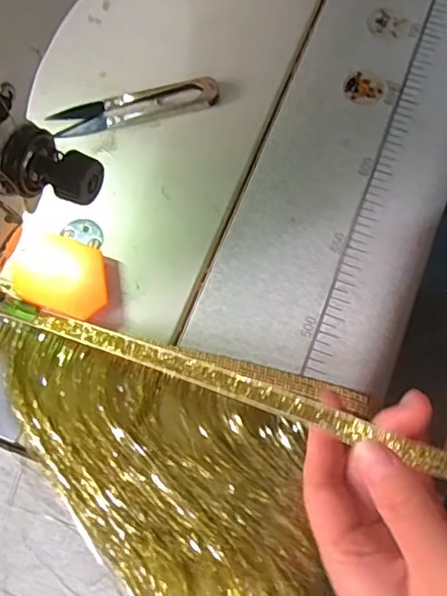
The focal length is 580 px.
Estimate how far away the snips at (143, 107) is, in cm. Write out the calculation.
Opposite edges: (45, 120), (216, 81)
Real size ≈ 10.4 cm
Size in pixels = √((216 - 45)² + (120 - 81)²) = 175 px
Depth = focal length · real size / size in pixels = 580 · 10.4 / 175 = 34.5 cm
